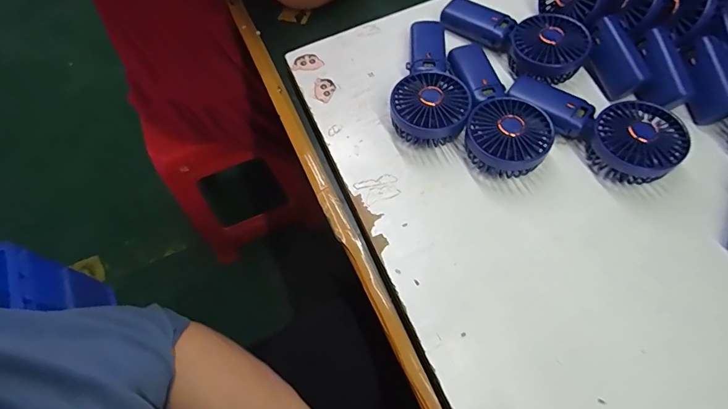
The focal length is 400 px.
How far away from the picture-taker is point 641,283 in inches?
15.50

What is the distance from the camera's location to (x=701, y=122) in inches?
17.36

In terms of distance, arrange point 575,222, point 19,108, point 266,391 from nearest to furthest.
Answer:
point 266,391 → point 575,222 → point 19,108

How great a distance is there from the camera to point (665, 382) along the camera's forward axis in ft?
1.153

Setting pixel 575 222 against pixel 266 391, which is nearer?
pixel 266 391

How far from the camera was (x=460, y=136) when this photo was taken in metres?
0.459

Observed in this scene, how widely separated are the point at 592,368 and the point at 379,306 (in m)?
0.198

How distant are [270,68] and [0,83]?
1.951 m

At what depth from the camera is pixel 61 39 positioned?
6.042ft

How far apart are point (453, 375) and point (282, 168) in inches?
32.73

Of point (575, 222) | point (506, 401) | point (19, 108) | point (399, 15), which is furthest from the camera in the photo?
point (19, 108)

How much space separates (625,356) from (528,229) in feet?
0.455

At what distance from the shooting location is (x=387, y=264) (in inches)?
15.82

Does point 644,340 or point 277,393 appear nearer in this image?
point 277,393

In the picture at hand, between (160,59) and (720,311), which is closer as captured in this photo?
(720,311)

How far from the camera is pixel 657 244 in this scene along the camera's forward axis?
1.323 ft

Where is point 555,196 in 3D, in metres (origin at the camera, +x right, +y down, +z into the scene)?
(0.205, -0.009, 0.426)

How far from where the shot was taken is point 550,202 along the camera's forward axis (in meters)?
0.422

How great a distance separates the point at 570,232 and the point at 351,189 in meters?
0.231

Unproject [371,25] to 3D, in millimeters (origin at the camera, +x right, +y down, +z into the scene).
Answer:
(11, -248, 551)

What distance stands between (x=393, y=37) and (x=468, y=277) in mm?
325

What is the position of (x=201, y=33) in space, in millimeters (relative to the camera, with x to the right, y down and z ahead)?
(-273, -287, 670)

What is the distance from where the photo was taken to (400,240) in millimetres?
411
